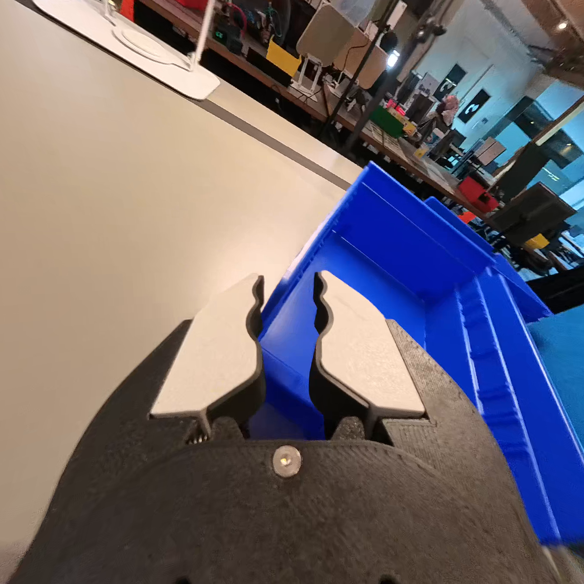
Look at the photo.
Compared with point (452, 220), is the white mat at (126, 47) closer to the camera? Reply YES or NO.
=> YES.
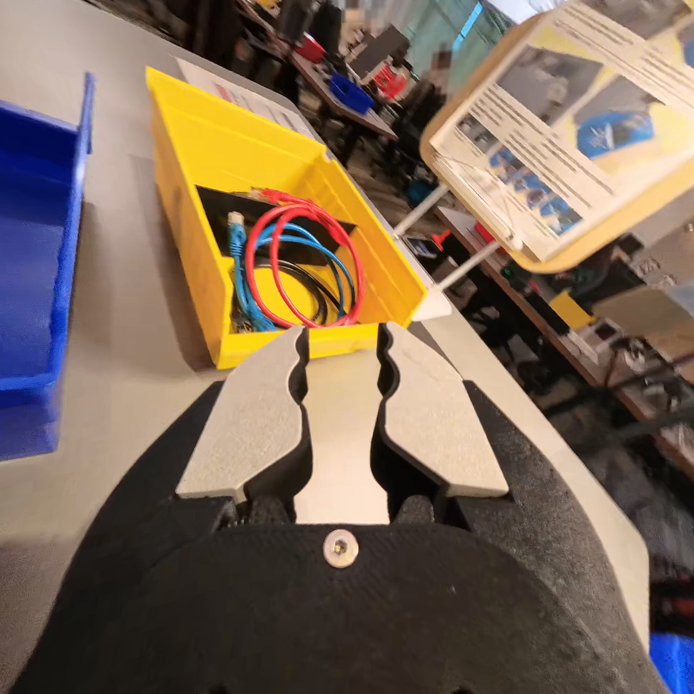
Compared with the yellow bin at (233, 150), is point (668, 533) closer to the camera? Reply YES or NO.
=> NO.
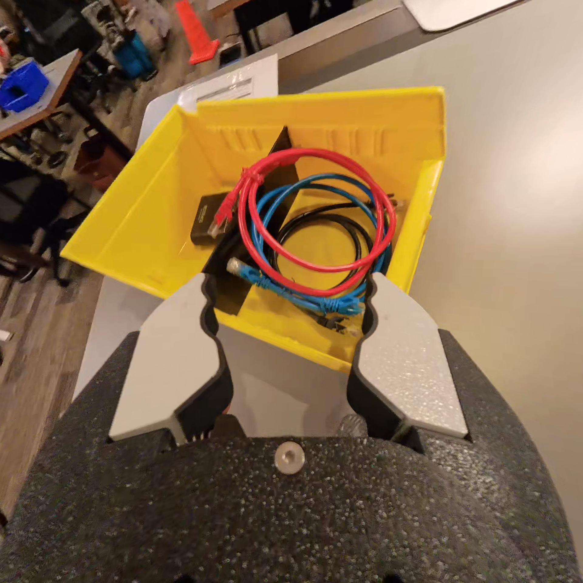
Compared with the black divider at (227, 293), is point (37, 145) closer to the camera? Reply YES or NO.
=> NO.
